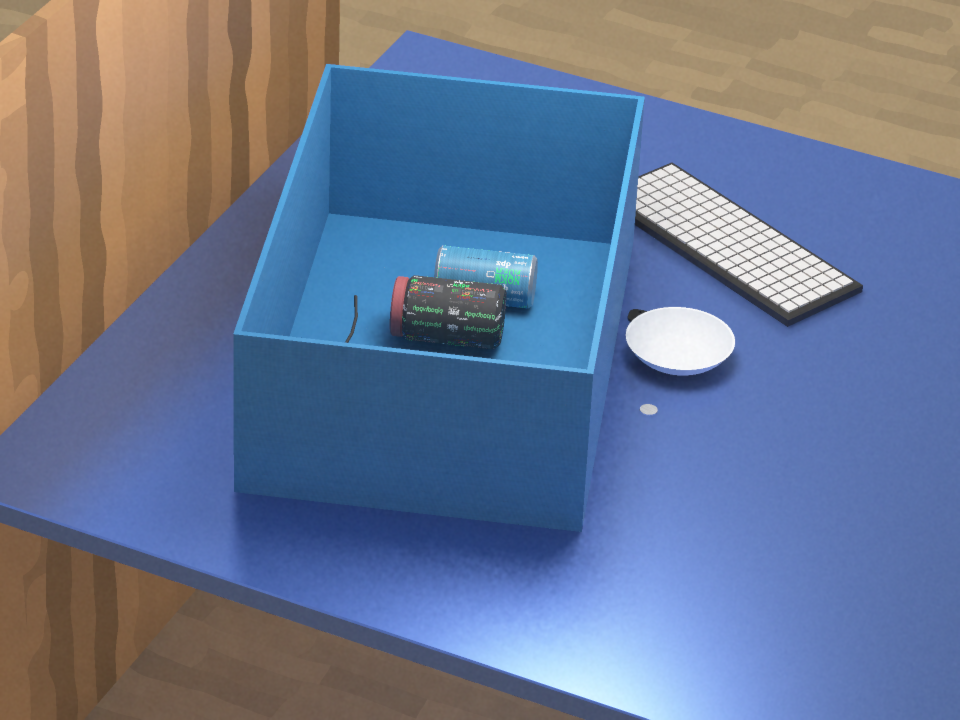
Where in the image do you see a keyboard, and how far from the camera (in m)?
(737, 247), 4.238 m

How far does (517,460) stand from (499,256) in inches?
17.48

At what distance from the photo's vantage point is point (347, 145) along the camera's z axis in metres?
4.227

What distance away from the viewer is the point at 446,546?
374.6cm

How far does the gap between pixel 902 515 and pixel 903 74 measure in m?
2.429

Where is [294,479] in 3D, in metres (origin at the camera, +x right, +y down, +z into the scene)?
(-0.211, 0.136, 3.790)

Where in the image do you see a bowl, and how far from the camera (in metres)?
(680, 340), 4.087 metres

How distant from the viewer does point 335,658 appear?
4.730 meters

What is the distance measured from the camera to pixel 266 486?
3801mm

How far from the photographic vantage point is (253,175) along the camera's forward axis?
462.0 centimetres

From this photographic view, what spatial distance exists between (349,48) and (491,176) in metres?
1.951

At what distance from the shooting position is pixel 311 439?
3754mm

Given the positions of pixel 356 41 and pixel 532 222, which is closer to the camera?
pixel 532 222

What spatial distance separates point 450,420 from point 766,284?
0.626 meters

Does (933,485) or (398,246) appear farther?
(398,246)

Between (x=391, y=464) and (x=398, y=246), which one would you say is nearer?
(x=391, y=464)

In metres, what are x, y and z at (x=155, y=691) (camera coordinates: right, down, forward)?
(-0.453, 0.462, 4.657)

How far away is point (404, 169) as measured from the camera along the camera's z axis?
4236 millimetres

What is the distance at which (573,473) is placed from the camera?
12.242ft
